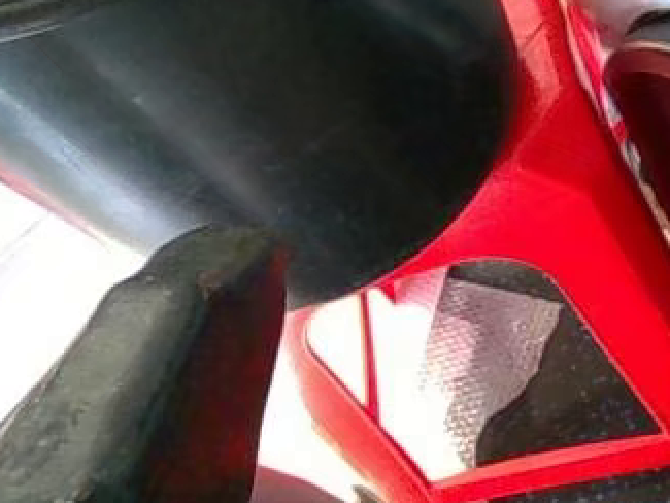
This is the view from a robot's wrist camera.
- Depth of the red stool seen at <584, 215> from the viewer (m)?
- 0.412 m
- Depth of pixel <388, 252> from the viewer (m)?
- 0.356 m
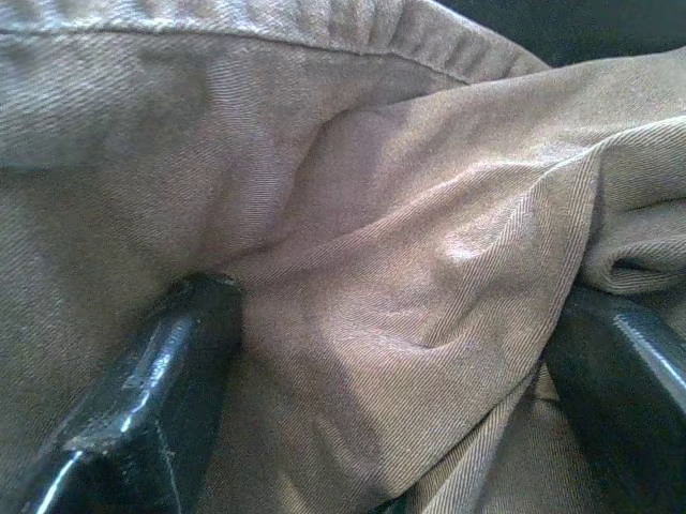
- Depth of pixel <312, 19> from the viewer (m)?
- 0.081 m
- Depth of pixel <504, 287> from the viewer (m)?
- 0.086 m
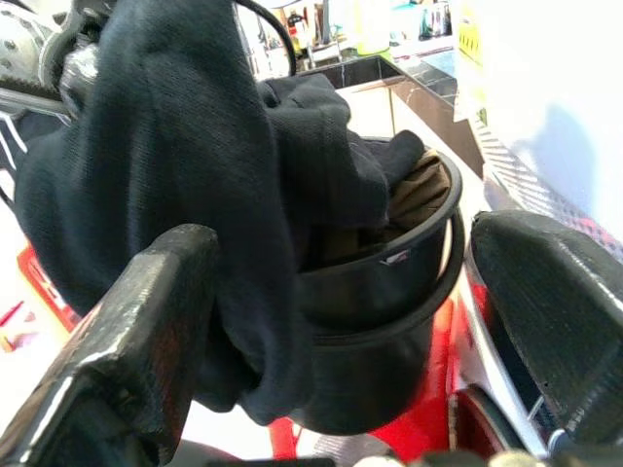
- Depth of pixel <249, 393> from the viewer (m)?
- 0.182 m
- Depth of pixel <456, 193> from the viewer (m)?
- 0.328 m
